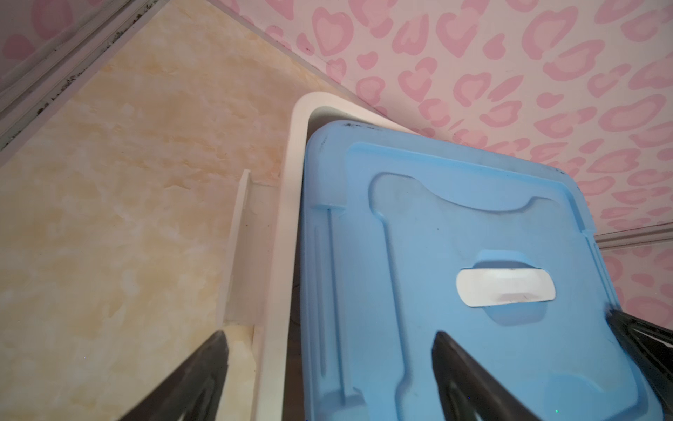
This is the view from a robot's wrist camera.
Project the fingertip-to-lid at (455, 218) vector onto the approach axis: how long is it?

0.107 meters

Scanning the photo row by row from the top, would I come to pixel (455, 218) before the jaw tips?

Yes

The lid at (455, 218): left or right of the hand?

Right

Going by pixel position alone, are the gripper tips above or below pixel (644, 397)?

Above

